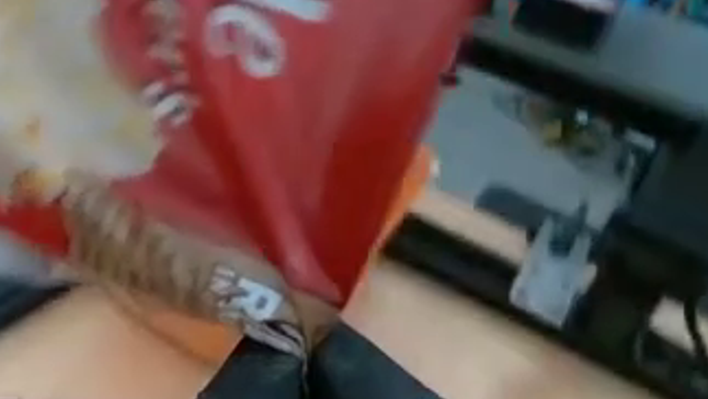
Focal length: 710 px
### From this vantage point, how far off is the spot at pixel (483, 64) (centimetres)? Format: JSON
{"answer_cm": 99.7}

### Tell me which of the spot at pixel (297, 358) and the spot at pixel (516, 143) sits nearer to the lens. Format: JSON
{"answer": "spot at pixel (297, 358)"}

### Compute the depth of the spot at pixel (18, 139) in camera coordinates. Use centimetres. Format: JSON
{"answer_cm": 9.3}

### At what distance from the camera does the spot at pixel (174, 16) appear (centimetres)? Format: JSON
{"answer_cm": 9.5}

